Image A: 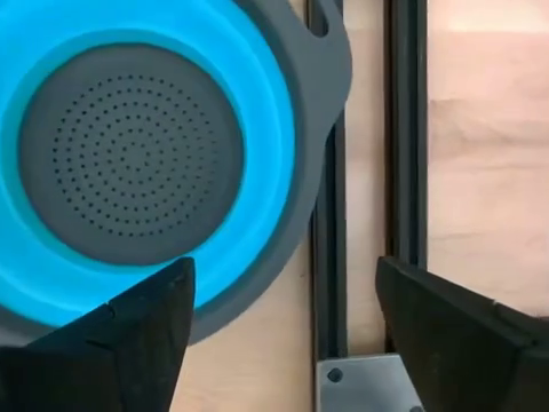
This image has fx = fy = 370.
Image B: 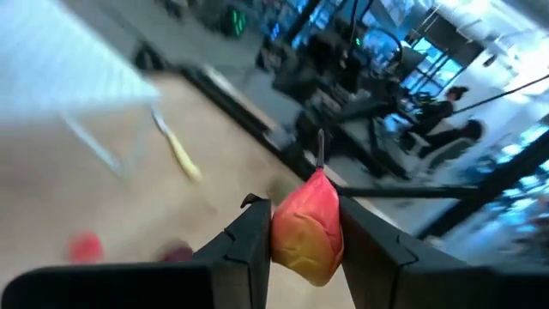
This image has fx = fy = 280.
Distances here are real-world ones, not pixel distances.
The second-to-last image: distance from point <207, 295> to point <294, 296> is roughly 8.6 centimetres
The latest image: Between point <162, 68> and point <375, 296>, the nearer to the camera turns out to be point <375, 296>.
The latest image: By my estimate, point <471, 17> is 296.9 centimetres from the camera.
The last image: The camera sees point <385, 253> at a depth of 6.5 centimetres.
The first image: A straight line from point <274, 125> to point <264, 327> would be 14.2 centimetres long.
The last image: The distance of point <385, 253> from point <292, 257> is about 3.2 centimetres.
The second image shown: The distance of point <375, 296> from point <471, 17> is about 388.8 centimetres.
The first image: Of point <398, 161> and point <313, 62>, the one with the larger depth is point <398, 161>.
